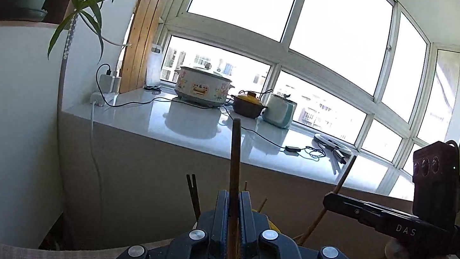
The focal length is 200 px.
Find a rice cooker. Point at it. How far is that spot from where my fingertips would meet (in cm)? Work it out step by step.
Where the fingertips would meet: at (231, 199), depth: about 13.1 cm
Rice cooker: at (200, 86), depth: about 80.7 cm
Ahead = object depth - fingertip depth = 80.7 - 13.1 = 67.6 cm
Right of the fingertips: about -13.4 cm
Down from the fingertips: about -29.9 cm
Total distance = sqrt(ahead^2 + right^2 + down^2) = sqrt(67.6^2 + (-13.4)^2 + (-29.9)^2) = 75.1 cm
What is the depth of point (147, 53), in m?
0.774
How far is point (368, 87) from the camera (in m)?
1.202
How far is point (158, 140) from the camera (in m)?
0.397
